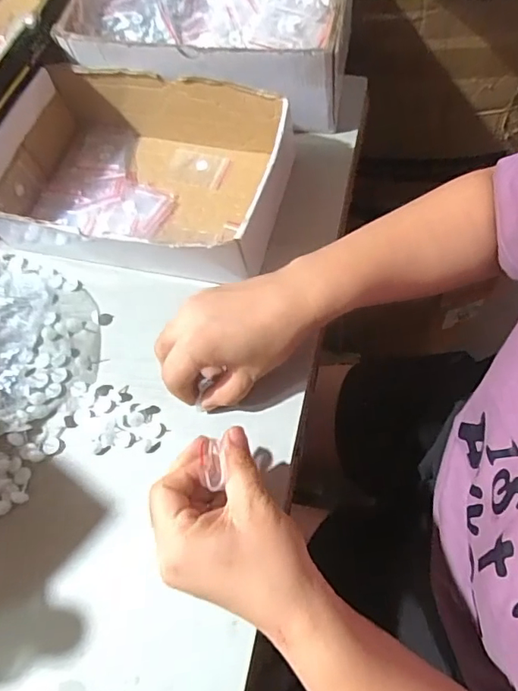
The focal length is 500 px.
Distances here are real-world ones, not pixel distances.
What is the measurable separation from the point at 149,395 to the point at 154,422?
0.075 ft

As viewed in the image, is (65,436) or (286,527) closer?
(286,527)

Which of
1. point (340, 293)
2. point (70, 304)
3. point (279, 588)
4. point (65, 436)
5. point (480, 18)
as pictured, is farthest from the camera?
point (480, 18)

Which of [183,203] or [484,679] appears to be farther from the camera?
[183,203]

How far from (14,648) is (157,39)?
0.519 metres

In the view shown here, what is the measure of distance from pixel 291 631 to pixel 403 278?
24.2 cm

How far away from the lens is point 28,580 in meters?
0.370

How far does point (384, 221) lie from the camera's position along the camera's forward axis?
15.06 inches

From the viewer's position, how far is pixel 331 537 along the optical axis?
55.1 centimetres

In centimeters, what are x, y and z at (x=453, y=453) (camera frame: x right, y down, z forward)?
(16.0, 8.8, 38.2)

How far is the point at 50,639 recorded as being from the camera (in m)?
0.352

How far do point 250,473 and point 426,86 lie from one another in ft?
1.744

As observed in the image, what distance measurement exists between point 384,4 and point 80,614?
62.7cm

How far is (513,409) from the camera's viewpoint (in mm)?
297

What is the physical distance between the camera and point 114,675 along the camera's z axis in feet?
1.106

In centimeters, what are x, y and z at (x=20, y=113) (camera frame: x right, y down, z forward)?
(-21.2, -21.5, 50.2)

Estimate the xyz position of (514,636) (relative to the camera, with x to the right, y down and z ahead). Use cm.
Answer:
(13.6, 15.2, 24.4)

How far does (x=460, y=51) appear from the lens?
0.551 meters

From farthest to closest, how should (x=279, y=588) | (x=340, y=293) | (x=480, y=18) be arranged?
(x=480, y=18), (x=340, y=293), (x=279, y=588)

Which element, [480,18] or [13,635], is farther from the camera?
[480,18]

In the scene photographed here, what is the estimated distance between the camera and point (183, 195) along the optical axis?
0.489 meters

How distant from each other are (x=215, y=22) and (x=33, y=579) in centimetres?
49.9

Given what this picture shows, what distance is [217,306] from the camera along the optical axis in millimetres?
344
